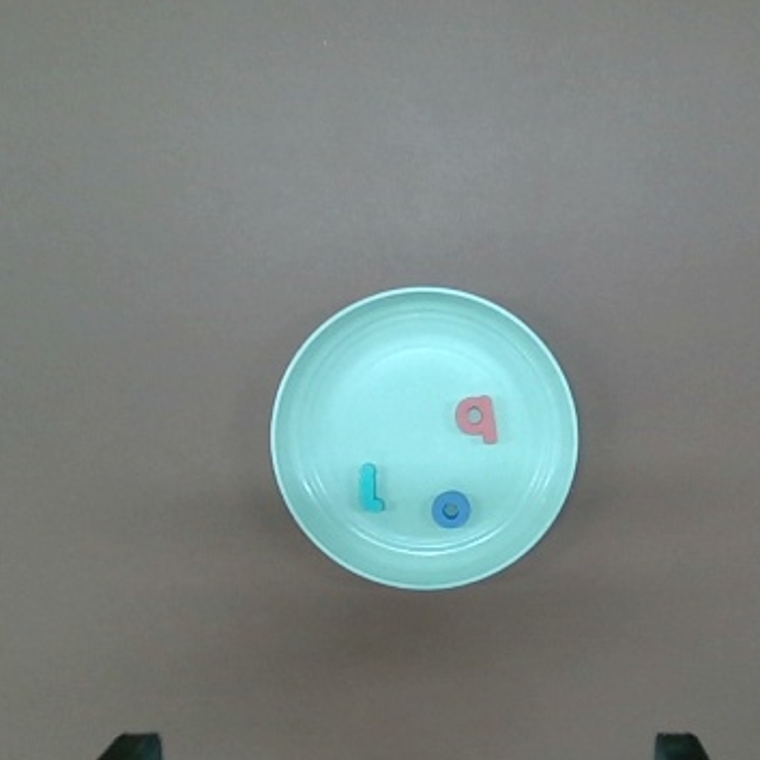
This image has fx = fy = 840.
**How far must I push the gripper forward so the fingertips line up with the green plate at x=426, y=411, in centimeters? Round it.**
40 centimeters

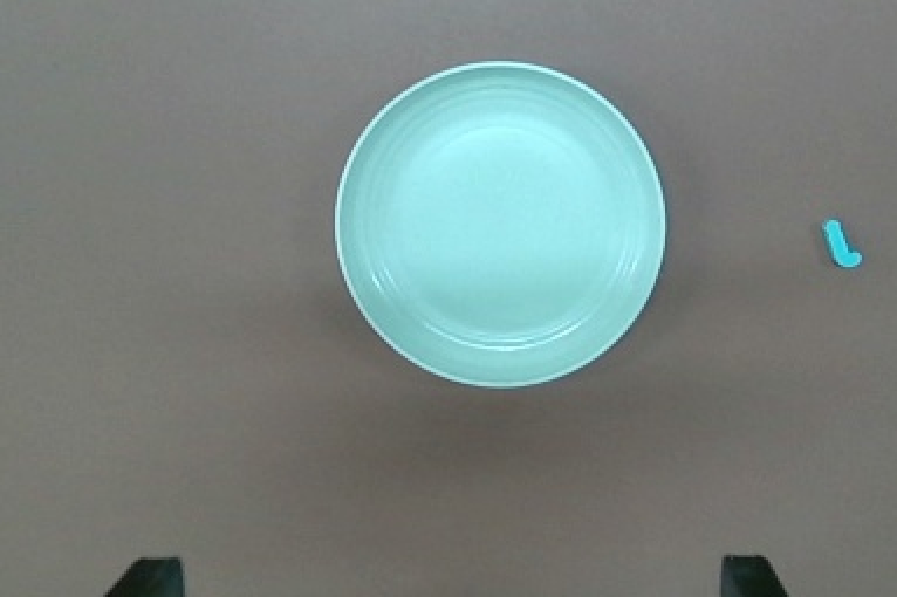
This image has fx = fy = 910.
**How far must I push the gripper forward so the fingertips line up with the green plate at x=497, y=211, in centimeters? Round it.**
40 centimeters

